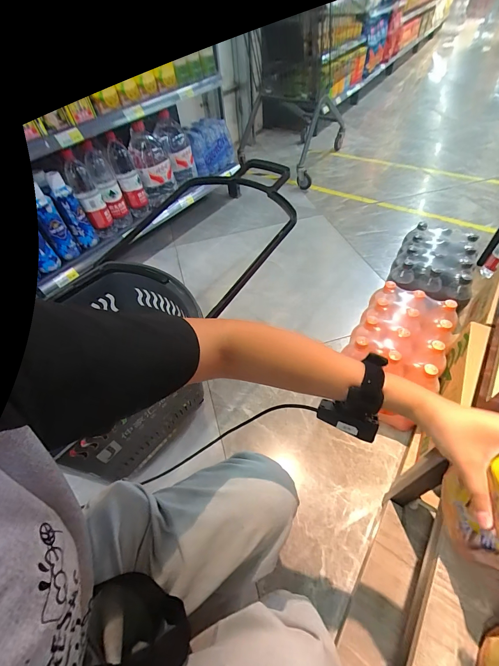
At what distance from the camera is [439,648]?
29.8 cm

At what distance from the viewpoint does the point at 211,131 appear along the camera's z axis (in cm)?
168.1

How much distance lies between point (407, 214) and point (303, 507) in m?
1.58

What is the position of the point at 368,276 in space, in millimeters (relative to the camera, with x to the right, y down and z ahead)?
(517, -245, 1302)

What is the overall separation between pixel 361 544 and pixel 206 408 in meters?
0.52

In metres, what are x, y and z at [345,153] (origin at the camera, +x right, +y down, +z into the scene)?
(0.732, -1.362, 2.282)

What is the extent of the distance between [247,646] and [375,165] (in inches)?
107.10

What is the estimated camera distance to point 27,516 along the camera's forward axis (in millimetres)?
199

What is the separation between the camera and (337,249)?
1484mm

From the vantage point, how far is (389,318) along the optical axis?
831 millimetres

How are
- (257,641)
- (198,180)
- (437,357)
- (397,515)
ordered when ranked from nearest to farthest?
(257,641) < (397,515) < (437,357) < (198,180)

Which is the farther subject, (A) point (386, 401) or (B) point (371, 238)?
(B) point (371, 238)

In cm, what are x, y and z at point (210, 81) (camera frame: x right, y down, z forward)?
(-18.6, -118.9, 142.2)

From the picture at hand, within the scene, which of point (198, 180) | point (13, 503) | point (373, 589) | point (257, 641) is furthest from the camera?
point (198, 180)

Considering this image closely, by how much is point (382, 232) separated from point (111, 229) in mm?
1311

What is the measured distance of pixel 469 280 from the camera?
0.90 meters

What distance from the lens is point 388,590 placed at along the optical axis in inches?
23.26

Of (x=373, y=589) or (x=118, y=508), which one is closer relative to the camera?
(x=118, y=508)

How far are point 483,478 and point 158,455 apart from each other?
2.563 feet

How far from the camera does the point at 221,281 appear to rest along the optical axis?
1437mm

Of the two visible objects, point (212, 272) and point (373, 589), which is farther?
point (212, 272)

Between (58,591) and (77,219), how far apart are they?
1246mm

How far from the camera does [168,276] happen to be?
0.75m
